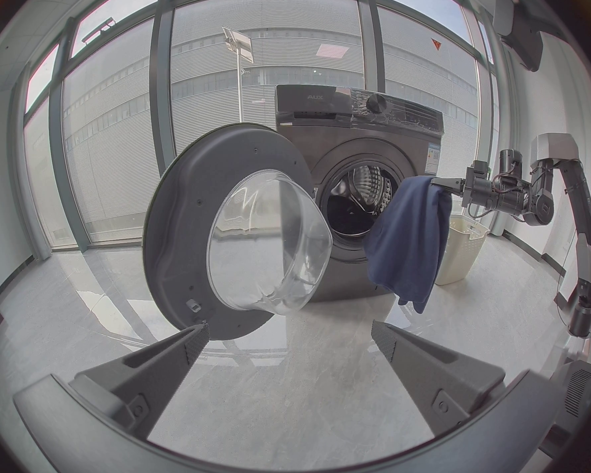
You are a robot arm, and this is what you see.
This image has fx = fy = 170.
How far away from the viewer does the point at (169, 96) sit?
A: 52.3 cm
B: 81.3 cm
B
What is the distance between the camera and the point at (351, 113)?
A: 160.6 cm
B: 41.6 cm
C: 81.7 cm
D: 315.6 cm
B
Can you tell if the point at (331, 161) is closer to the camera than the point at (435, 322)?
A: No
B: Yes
B
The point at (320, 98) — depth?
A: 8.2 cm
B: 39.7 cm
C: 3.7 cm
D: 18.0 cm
B
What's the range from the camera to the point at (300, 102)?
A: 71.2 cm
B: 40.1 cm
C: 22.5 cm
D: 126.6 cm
B
